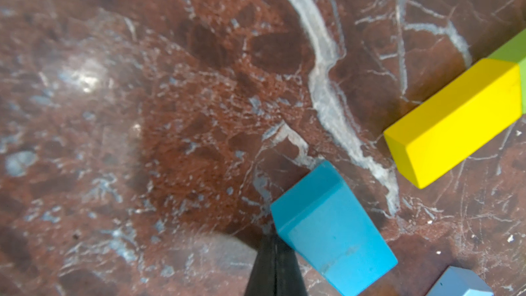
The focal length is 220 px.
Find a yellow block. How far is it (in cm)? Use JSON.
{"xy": [474, 107], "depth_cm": 8.2}
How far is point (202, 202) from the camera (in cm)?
8.2
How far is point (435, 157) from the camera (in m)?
0.086
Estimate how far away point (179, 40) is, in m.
0.062
